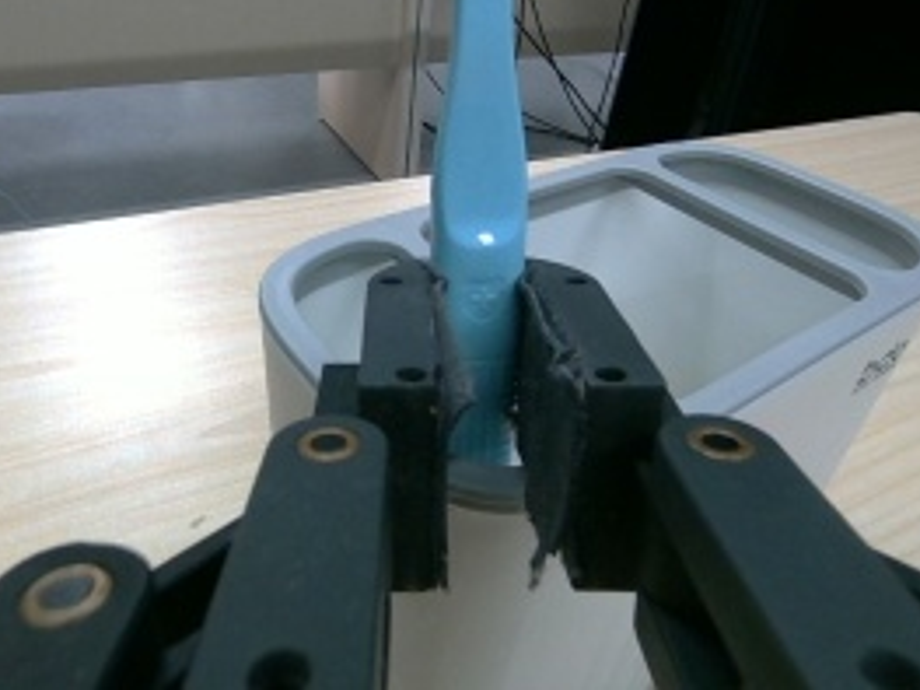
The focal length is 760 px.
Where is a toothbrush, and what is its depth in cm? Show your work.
Pixel: (480, 190)
Edge pixels: (435, 155), (522, 155)
Size in the image = 522 - 435 = 87 px
Actual size: about 1.1 cm
Distance from the camera = focal length * actual size / size in the image = 760 * 1.1 / 87 = 9.6 cm
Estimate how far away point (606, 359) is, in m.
0.078
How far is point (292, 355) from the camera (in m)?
0.122
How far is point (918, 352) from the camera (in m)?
0.327
